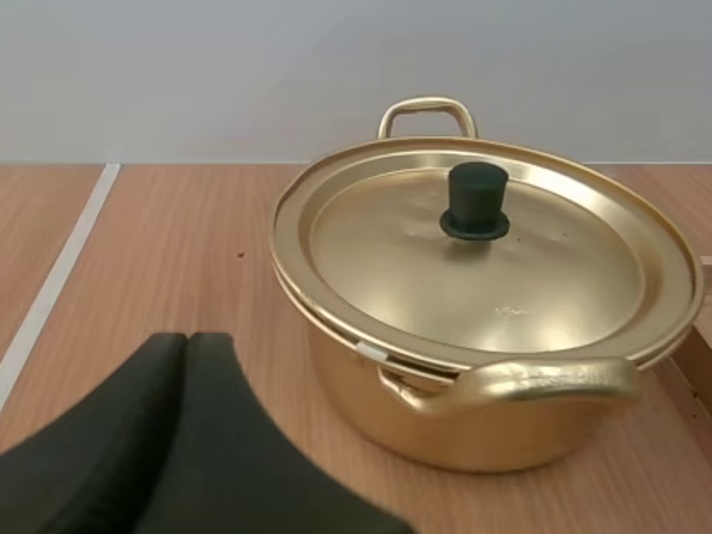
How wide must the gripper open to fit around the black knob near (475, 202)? Maybe 21 mm.
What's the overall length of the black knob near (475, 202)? Roughly 31 mm at its longest.
